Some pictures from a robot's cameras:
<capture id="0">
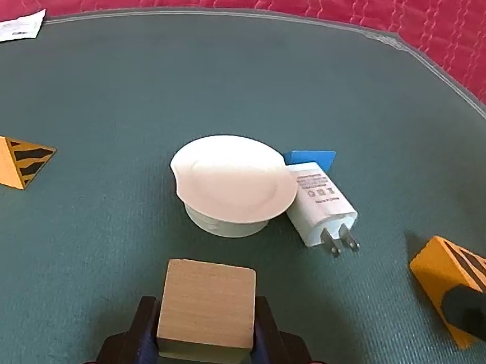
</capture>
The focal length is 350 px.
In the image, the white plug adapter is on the right.
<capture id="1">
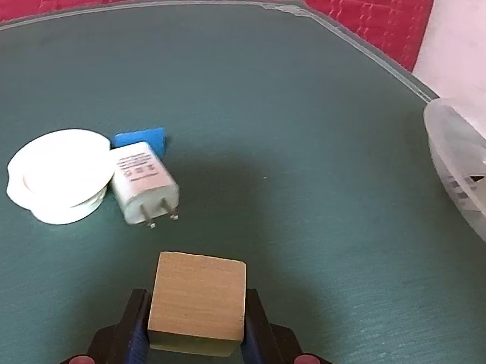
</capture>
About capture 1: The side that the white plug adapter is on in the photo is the left.
